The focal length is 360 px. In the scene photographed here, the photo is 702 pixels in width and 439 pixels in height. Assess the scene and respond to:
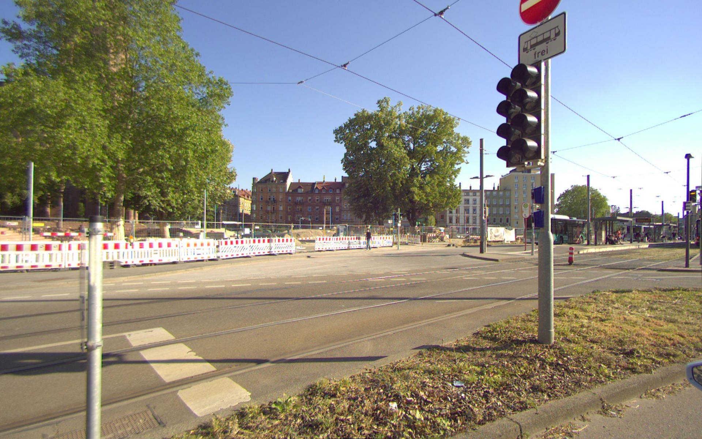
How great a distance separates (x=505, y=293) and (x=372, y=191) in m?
44.6

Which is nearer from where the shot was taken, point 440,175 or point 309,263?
point 309,263

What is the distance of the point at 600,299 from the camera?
22.5 feet

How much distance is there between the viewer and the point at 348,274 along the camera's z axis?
37.5 ft

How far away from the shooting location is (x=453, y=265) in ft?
48.5

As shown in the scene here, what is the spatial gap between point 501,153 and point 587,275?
9713mm

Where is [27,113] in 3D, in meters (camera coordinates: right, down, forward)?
(-19.97, -6.40, 22.03)

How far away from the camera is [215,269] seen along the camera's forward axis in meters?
13.5

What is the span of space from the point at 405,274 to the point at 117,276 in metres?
8.98

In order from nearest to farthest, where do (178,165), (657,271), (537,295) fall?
(537,295) → (657,271) → (178,165)

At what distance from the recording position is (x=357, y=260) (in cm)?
1715

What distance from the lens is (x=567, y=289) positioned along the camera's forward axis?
28.9ft

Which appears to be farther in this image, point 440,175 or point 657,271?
point 440,175

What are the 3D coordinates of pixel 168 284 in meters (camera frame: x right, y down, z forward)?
(-4.80, 1.56, 9.31)

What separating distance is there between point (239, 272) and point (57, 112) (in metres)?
22.7

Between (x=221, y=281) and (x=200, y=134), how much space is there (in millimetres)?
22631

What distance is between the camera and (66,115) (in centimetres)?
2225

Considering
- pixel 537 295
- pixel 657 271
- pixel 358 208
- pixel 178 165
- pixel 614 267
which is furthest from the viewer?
pixel 358 208

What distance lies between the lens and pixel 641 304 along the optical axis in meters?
6.49

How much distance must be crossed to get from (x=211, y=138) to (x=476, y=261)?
903 inches

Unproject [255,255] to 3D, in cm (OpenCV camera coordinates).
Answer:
(-546, 179, 1991)

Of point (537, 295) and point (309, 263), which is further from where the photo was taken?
point (309, 263)

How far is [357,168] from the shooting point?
5325 centimetres
